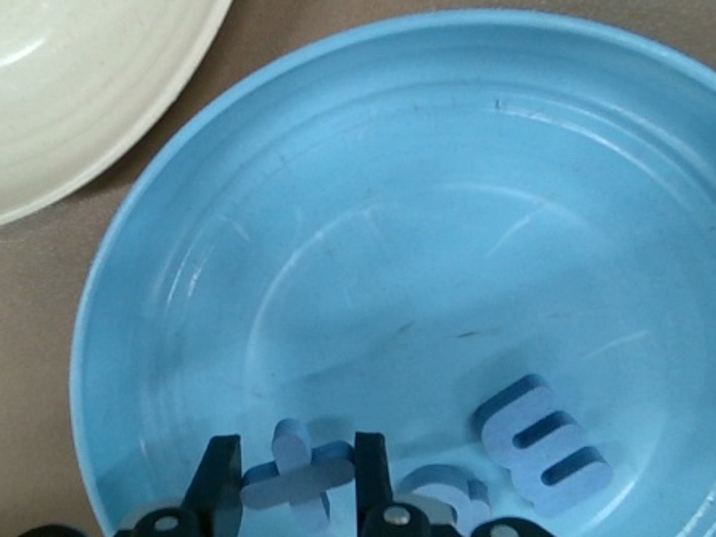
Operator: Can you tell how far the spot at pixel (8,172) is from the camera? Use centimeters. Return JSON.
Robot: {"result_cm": 15.8}
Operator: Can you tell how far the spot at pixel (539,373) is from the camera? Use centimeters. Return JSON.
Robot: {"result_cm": 17.5}
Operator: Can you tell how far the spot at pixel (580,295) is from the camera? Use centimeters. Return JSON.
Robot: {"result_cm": 16.9}
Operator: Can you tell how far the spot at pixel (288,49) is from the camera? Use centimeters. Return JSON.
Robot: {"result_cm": 16.1}
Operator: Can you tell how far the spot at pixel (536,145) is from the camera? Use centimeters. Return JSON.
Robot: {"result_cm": 15.8}
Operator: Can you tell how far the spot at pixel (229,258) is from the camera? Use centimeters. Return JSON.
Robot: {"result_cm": 16.9}
